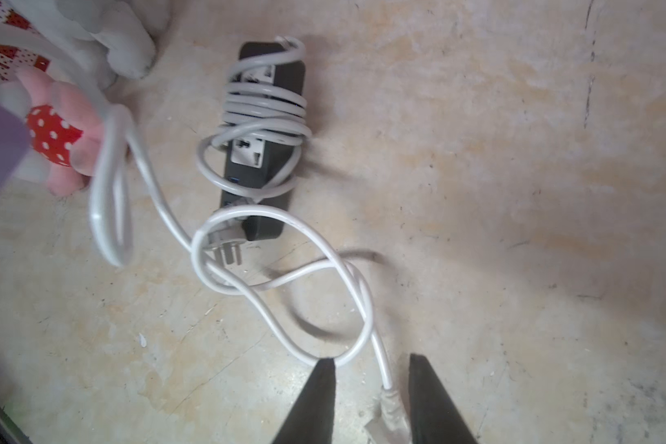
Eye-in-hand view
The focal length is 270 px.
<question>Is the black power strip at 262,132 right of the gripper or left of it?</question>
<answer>Left, as far as I can tell.</answer>
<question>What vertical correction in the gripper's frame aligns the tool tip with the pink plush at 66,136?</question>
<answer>Shift 0.033 metres up.</answer>
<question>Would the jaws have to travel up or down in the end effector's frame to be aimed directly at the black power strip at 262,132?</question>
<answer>It's up.</answer>
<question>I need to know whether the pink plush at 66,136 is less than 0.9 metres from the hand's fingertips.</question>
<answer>yes</answer>
